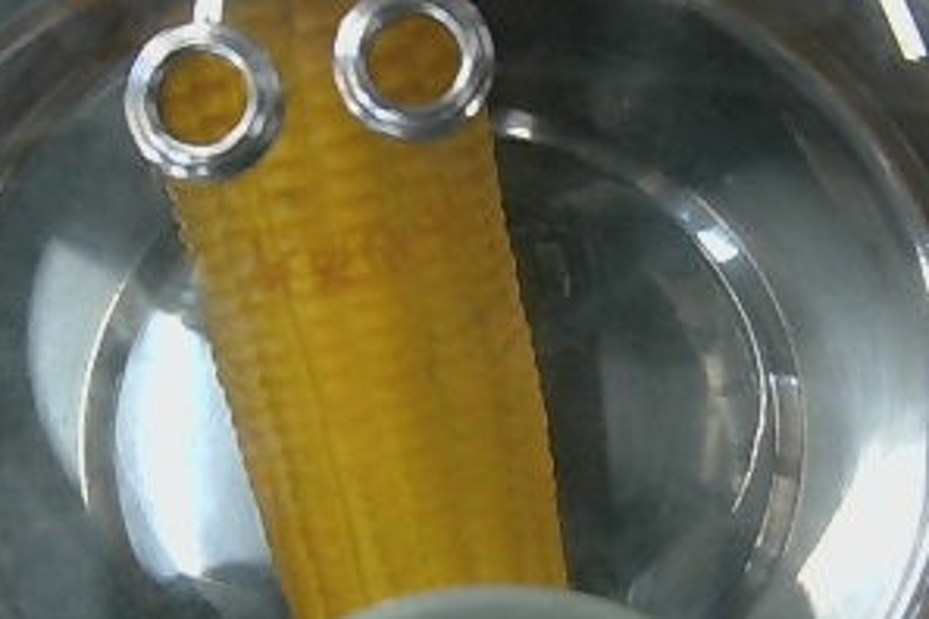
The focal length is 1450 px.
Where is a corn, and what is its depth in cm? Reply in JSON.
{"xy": [351, 261], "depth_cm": 20.7}
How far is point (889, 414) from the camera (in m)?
0.252
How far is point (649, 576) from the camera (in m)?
0.286
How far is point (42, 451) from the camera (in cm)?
26.2
